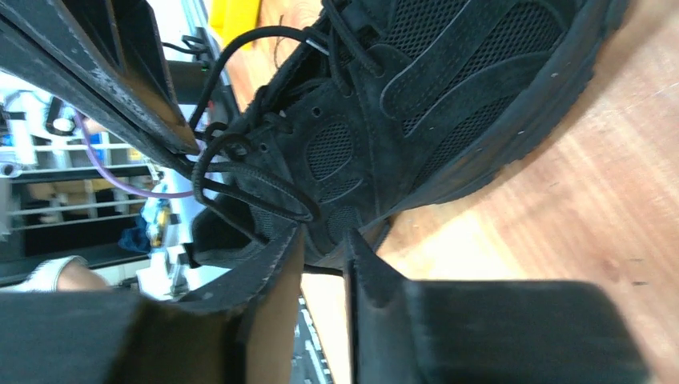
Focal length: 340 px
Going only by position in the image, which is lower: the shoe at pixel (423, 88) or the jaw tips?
The jaw tips

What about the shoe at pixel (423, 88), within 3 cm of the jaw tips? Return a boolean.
False

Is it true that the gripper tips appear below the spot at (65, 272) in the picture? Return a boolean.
False

